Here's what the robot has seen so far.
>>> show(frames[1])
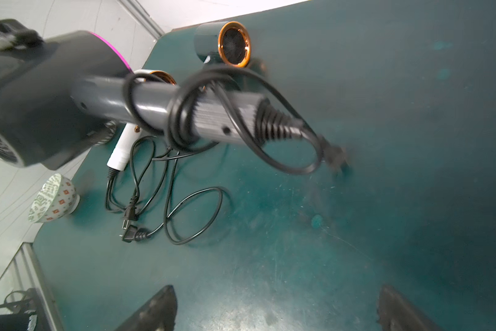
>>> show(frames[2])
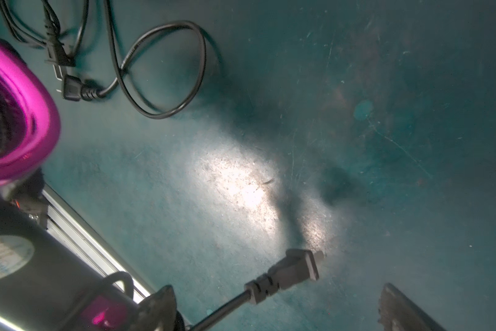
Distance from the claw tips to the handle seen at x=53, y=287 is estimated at ten centimetres.
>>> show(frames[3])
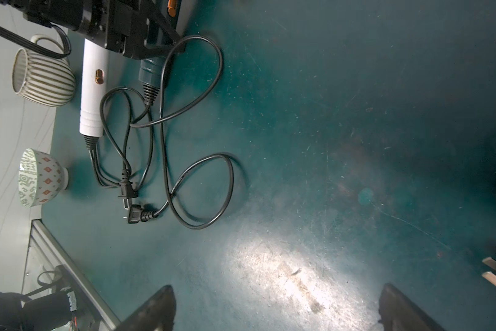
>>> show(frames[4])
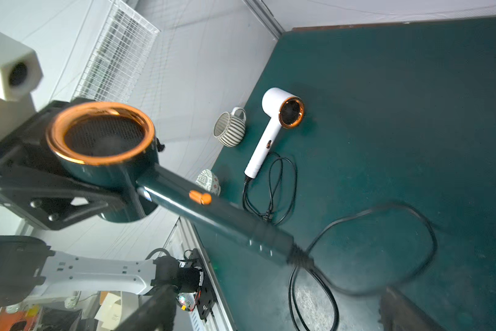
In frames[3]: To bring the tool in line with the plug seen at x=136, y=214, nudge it left.
